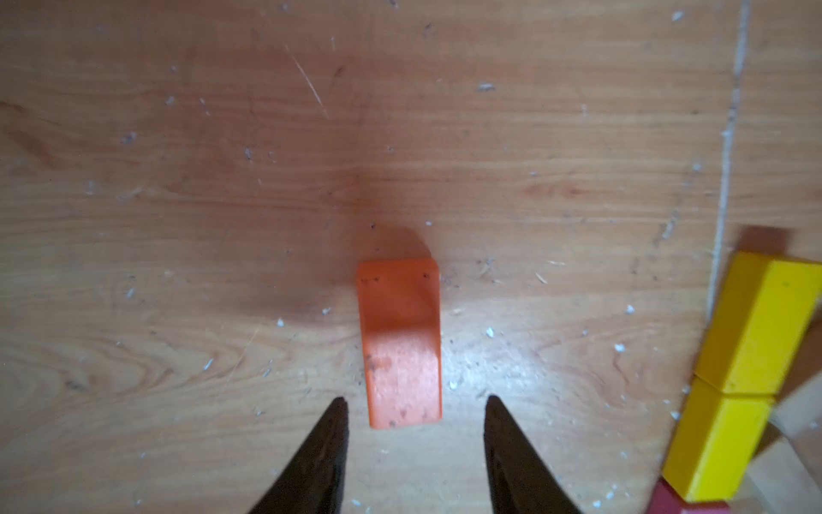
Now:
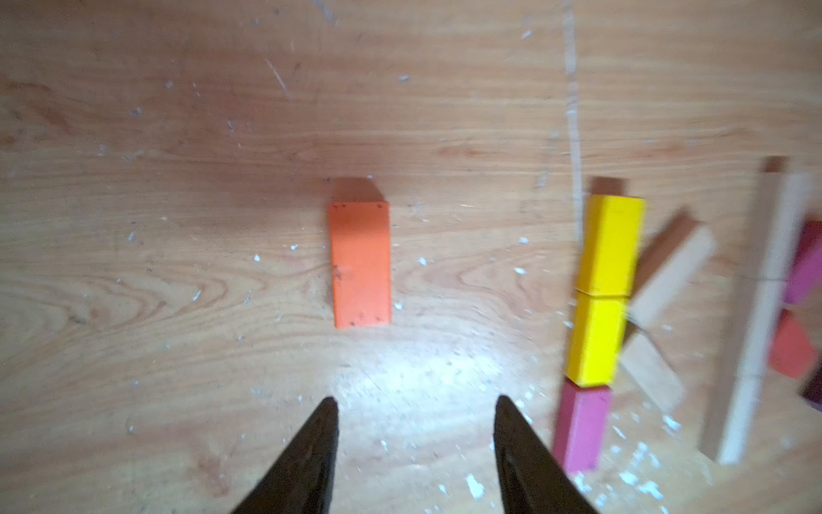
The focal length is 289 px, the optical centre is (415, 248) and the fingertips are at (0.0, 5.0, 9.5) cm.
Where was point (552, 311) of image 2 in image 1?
[656, 399]
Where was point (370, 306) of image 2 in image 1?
[415, 401]
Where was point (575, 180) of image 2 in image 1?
[717, 230]
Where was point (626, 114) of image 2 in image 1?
[811, 136]
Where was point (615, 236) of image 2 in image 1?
[772, 318]
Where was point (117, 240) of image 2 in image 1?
[115, 297]
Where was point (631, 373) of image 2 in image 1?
[760, 488]
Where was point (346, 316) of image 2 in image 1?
[383, 414]
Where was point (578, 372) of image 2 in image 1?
[687, 484]
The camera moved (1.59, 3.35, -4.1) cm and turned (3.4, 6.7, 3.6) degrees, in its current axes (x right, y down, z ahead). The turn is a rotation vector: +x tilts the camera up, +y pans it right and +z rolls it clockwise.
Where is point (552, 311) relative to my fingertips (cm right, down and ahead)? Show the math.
Same point in image 1: (656, 399)
Lens distortion: small
Without the rotation = (656, 399) rotated by (-3.4, -6.7, -3.6) degrees = (618, 393)
Disparity in y = 393 − 311 = 82 px
Pixels from centre = 393 − 248 = 145 px
Depth = (focal length × move down − pixels from centre × move ahead) / disparity = (289 × 3.35 − 145 × (-4.1)) / 82 = (968.15 − (-594.5)) / 82 = 1562.65 / 82 = 19.1 cm
Right of the camera ≈ 9.0 cm
Down from the camera ≈ 3.9 cm
Offset = (right, down, depth) − fingertips = (9.0, 3.9, 19.1) − (0.0, 5.0, 9.5) = (9.0, -1.1, 9.6) cm
Between the fingers? no
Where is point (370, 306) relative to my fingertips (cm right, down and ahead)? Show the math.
Same point in image 1: (415, 401)
Lens distortion: small
Without the rotation = (415, 401) rotated by (-3.4, -6.7, -3.6) degrees = (391, 425)
Disparity in y = 425 − 306 = 119 px
Pixels from centre = 425 − 248 = 177 px
Depth = (focal length × move down − pixels from centre × move ahead) / disparity = (289 × 3.35 − 177 × (-4.1)) / 119 = (968.15 − (-725.7)) / 119 = 1693.85 / 119 = 14.2 cm
Right of the camera ≈ -2.2 cm
Down from the camera ≈ 2.7 cm
Offset = (right, down, depth) − fingertips = (-2.2, 2.7, 14.2) − (0.0, 5.0, 9.5) = (-2.2, -2.3, 4.7) cm
Between the fingers? no
